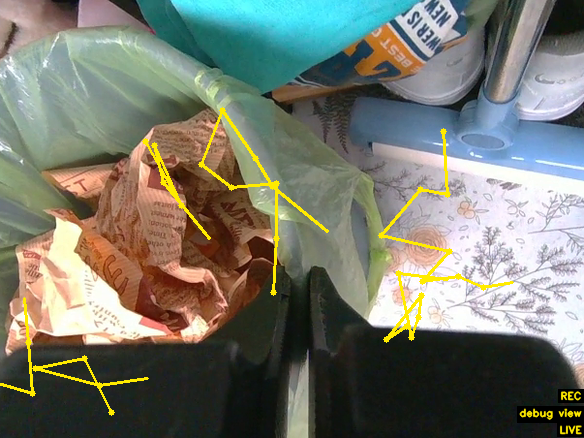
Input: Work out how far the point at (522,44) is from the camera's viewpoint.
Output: 0.172 m
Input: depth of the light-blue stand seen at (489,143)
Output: 0.285 m
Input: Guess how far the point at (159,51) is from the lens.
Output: 0.148 m
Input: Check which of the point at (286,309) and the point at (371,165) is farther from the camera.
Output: the point at (371,165)
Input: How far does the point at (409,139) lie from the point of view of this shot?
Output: 0.324 m
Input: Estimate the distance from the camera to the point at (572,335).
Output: 0.325 m
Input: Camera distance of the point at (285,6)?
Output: 0.156 m
